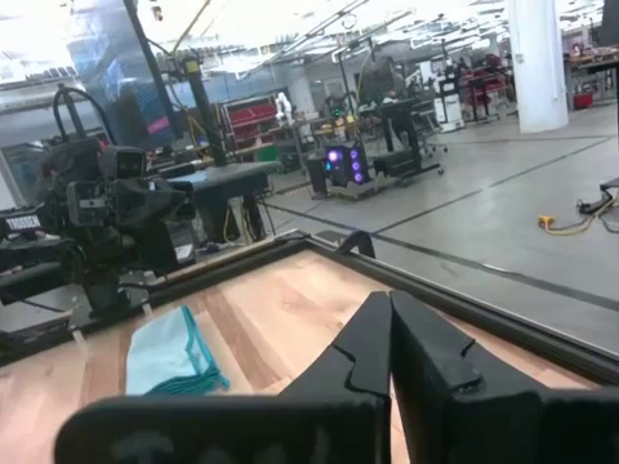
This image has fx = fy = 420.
**Question:** quick q: the spot at <526, 80> under 2.1 metres from the cam? Yes or no?
**Answer:** no

**Question:** What's the z-distance of the spot at <216, 410> from the camera? Use metres.
**Answer:** 0.035 metres

**Question:** Estimate the real-world distance between the spot at <155, 151> and the spot at <3, 300>. Use metres.
**Answer:** 0.482 metres

**Question:** How far do you reckon the spot at <426, 74> is from the spot at <216, 410>? Use metres.
**Answer:** 6.187 metres

